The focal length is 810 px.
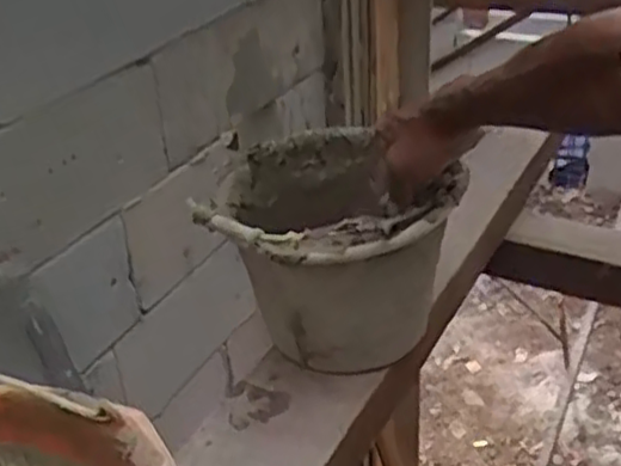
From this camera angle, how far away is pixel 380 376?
2.930 feet

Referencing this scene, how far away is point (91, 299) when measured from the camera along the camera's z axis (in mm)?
1150

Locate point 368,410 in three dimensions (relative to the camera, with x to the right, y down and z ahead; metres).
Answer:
(0.063, 0.194, 0.884)

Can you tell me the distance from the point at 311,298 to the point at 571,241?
24.12 inches

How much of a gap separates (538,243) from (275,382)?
57.8 centimetres

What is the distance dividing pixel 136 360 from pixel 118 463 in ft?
2.581

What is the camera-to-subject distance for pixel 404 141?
2.583 feet

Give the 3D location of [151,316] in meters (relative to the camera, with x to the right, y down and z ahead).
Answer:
(-0.254, 0.133, 1.305)

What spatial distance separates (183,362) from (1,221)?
0.504m

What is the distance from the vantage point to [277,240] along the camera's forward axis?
0.731 metres

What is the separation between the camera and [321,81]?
189.5 cm

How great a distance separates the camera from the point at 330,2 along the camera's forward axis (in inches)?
75.32

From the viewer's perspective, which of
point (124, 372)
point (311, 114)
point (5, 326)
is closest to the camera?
point (5, 326)

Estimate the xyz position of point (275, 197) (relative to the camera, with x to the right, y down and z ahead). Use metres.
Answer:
(-0.042, -0.042, 0.973)

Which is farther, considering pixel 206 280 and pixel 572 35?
pixel 206 280

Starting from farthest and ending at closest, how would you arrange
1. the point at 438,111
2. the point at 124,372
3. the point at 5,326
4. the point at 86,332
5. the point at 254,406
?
the point at 124,372
the point at 86,332
the point at 5,326
the point at 254,406
the point at 438,111

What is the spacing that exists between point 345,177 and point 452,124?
0.911 ft

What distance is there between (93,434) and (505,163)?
94.1 cm

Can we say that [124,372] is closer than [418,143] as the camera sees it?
No

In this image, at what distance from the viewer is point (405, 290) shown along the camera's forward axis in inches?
34.90

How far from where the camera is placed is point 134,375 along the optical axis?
51.95 inches

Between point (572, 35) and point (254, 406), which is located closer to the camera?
point (572, 35)

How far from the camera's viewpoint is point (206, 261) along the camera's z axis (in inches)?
55.85
